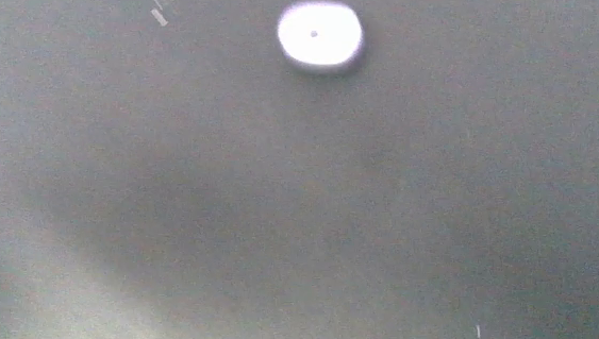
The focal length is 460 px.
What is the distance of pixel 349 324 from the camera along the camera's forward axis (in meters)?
0.276

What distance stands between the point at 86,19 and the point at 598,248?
44.7 centimetres

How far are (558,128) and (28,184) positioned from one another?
0.392 metres

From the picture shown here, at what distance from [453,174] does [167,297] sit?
204 mm

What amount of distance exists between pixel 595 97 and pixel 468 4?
0.111 meters

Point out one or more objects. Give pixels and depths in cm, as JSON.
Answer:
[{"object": "bright oval case", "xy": [319, 35], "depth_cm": 33.5}]

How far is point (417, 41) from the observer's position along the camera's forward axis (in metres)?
0.346

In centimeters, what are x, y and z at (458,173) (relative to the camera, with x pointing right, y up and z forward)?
(10.1, -0.3, 30.0)

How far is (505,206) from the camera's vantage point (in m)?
0.286

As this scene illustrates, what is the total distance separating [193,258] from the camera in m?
0.311

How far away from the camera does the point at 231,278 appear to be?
0.986ft

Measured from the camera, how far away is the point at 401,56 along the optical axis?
343 millimetres

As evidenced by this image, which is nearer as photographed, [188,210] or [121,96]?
[188,210]

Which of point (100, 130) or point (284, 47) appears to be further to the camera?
point (100, 130)

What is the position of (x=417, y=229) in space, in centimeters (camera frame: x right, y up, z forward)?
(7.3, -3.7, 29.1)

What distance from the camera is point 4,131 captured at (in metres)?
0.391

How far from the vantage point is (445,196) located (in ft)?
0.972

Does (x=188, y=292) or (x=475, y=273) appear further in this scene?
(x=188, y=292)
